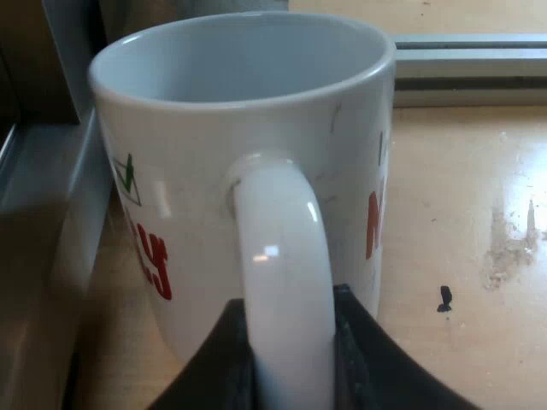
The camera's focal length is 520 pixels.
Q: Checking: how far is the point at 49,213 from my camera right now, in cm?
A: 16.5cm
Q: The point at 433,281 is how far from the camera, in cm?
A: 21.6cm
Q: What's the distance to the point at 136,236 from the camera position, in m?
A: 0.148m
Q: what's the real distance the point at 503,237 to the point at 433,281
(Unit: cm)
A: 4.4cm
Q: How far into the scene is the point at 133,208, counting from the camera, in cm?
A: 13.9cm
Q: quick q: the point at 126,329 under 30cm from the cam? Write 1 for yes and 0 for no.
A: 1
